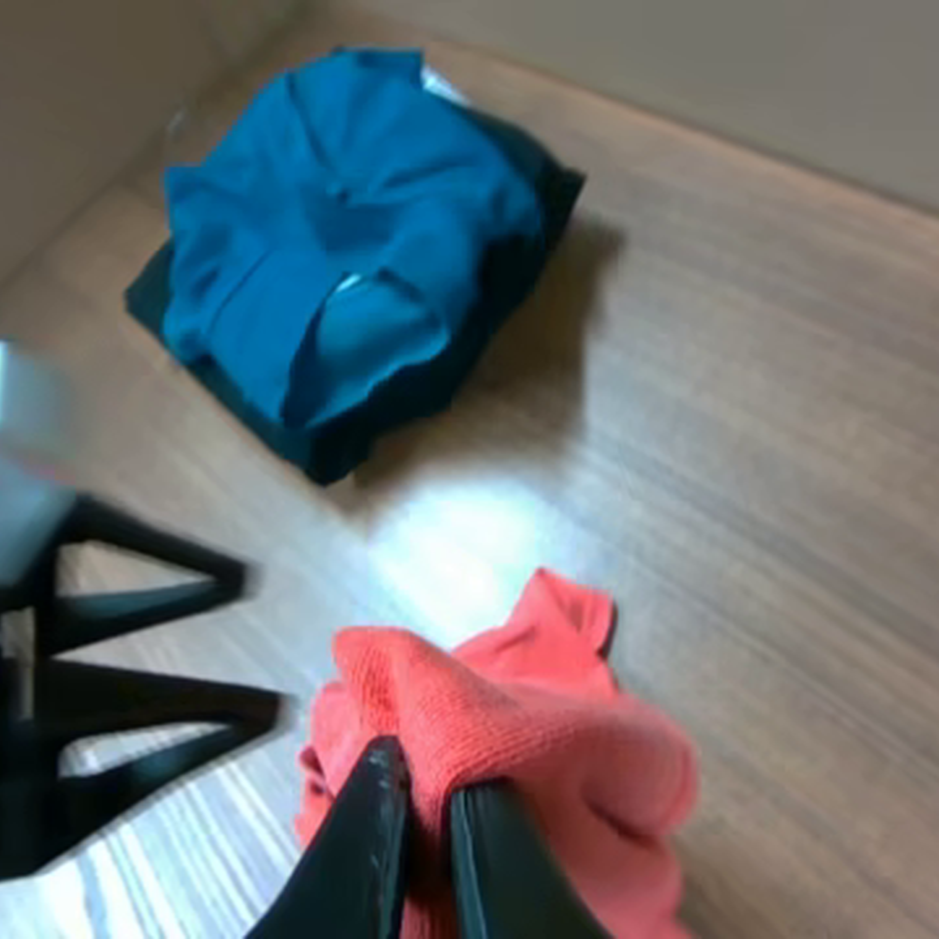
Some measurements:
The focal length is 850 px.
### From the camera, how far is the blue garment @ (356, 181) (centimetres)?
53.4 centimetres.

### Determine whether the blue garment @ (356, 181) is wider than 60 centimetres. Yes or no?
No.

